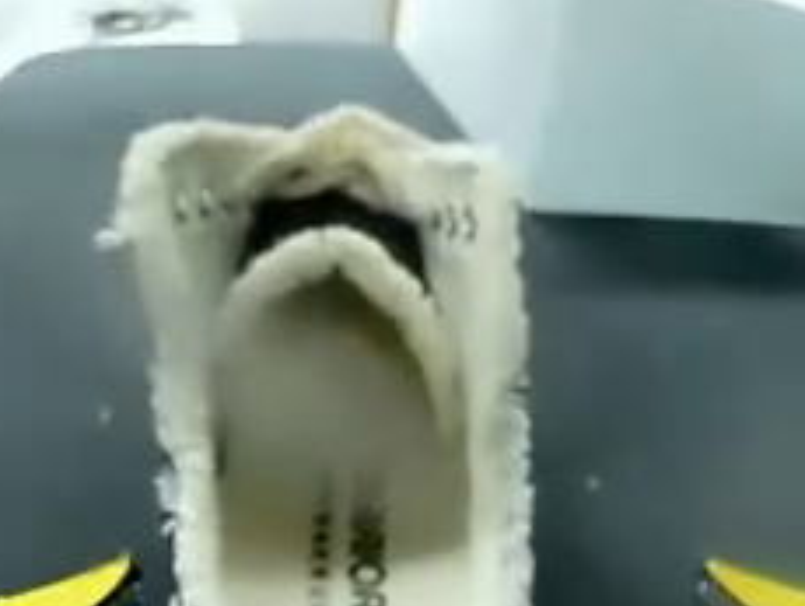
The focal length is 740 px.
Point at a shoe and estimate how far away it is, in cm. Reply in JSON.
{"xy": [327, 267], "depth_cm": 16.1}
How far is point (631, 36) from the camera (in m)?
0.349
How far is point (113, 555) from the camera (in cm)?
18.0
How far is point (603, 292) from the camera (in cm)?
33.3
